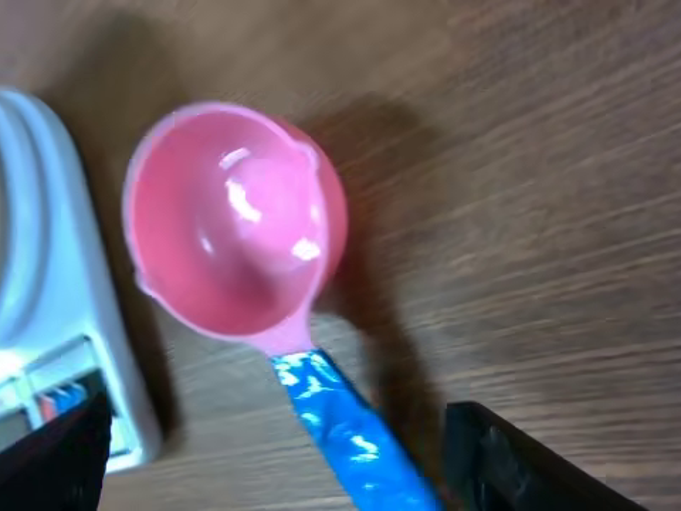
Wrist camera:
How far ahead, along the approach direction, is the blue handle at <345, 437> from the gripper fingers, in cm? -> 2.9 cm
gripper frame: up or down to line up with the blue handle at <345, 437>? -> down
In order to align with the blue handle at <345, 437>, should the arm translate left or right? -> right
